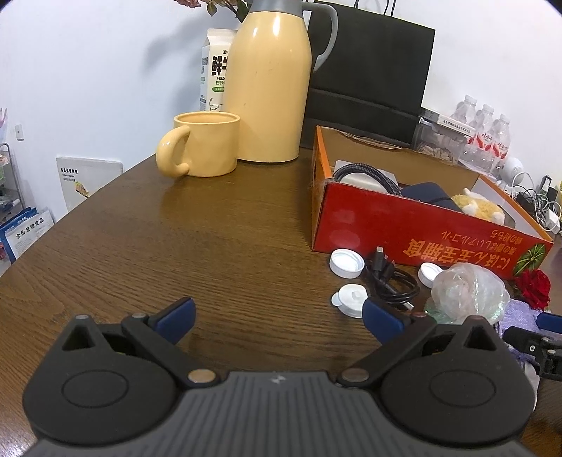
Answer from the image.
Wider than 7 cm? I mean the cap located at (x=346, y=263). no
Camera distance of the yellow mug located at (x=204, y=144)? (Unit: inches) Roughly 12.3 in.
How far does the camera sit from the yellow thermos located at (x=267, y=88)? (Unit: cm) It's roughly 33.9 cm from the lens.
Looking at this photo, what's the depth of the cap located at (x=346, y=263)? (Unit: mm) Roughly 214 mm.
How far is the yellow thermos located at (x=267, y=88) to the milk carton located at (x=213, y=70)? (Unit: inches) Looks like 5.8 in.
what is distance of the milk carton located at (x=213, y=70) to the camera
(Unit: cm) Maybe 40.0 cm.
